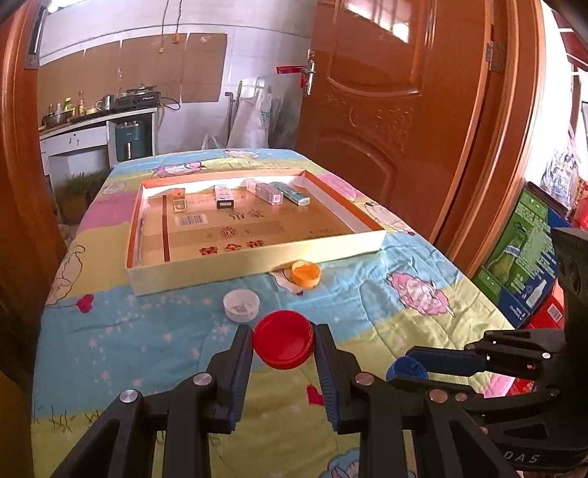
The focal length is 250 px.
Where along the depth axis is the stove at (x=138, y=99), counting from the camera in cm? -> Roughly 116.5 centimetres
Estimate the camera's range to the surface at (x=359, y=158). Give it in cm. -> Roughly 85.4 centimetres
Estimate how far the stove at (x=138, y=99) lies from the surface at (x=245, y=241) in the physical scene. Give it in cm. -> Roughly 155.4 centimetres
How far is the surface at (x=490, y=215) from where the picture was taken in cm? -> Roughly 49.6 centimetres
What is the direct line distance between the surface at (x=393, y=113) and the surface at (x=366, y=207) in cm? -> Roughly 44.5 centimetres
